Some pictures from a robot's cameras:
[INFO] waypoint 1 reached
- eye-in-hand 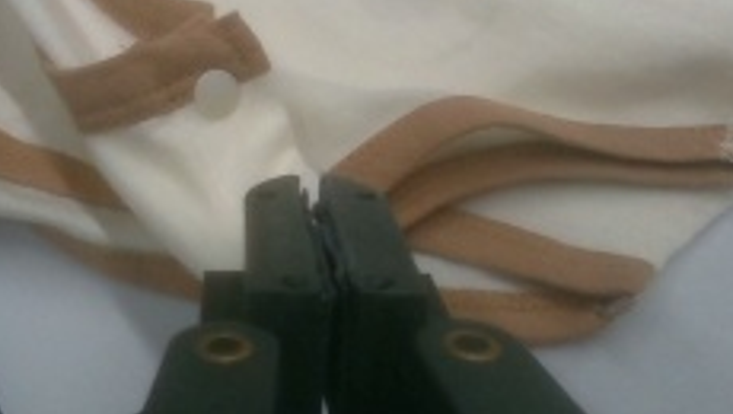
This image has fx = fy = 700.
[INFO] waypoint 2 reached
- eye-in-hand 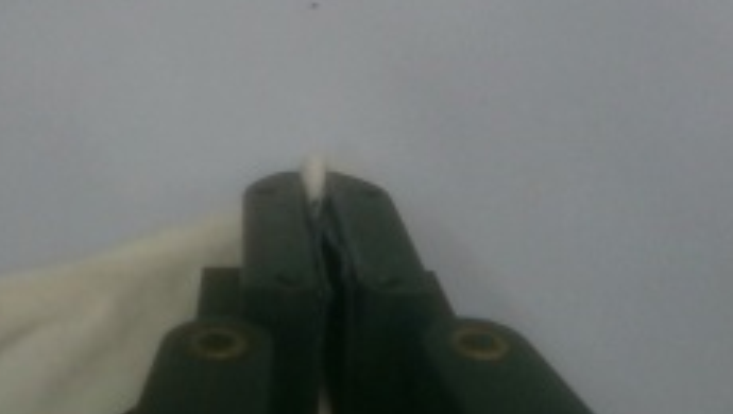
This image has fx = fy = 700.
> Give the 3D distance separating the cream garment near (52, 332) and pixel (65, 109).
~4.8 cm
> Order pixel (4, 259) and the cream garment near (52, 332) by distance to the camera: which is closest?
the cream garment near (52, 332)
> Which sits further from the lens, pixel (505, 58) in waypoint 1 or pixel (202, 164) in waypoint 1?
pixel (505, 58) in waypoint 1
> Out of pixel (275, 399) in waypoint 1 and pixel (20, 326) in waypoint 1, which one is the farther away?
pixel (20, 326) in waypoint 1
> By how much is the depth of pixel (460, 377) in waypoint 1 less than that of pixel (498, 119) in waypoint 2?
5.9 cm
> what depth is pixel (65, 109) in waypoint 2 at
~11.7 cm
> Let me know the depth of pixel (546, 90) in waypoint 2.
~12.9 cm
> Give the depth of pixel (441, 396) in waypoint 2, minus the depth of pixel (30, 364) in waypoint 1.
-6.5 cm
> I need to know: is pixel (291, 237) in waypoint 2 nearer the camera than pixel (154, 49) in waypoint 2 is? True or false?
true
